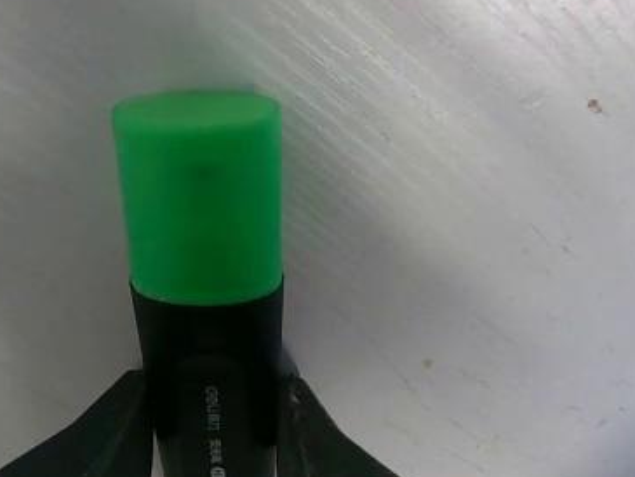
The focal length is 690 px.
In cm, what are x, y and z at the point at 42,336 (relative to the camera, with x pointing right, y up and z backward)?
(-5.7, -2.0, -13.6)

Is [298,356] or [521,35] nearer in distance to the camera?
[521,35]

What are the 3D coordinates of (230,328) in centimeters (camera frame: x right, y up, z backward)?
(-1.5, -1.6, -11.9)

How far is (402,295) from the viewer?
0.137 m

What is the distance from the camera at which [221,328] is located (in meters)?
0.119

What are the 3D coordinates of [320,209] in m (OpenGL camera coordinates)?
(0.000, 0.005, -0.127)

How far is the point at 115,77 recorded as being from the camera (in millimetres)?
112

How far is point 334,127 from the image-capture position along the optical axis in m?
0.119

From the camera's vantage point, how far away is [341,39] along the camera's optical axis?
0.368 ft

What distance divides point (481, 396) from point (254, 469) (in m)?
0.052

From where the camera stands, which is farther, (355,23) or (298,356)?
(298,356)

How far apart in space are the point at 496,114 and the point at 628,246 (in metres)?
0.039

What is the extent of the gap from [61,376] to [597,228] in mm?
112

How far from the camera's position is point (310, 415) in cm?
11.7

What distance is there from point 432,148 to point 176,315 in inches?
2.08

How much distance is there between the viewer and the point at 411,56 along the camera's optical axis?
11.4 cm

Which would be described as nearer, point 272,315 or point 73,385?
point 272,315

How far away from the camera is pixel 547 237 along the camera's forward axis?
0.437ft

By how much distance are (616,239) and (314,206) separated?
57 mm

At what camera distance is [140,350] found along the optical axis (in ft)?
0.459
